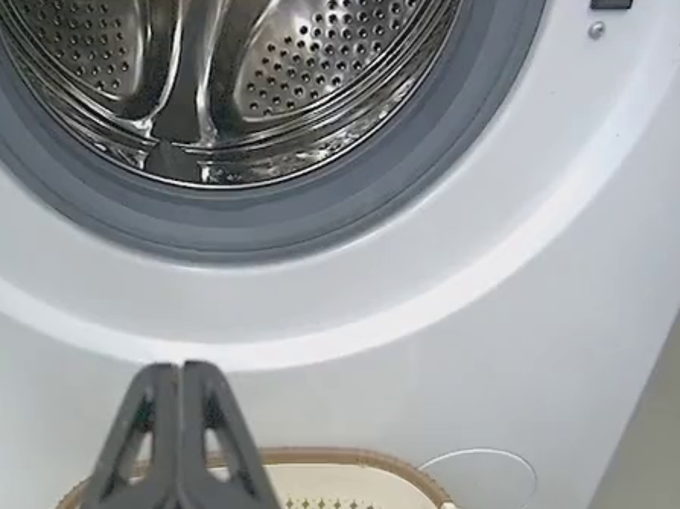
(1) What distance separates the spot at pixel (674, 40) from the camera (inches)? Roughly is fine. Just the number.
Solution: 18
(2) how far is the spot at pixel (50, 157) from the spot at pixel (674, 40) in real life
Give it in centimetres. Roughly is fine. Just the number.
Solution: 36
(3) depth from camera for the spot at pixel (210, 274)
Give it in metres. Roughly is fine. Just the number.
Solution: 0.50
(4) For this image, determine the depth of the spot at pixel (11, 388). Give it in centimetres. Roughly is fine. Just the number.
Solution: 50
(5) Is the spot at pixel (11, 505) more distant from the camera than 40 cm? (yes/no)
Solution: yes
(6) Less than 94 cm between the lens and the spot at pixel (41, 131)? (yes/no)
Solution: yes
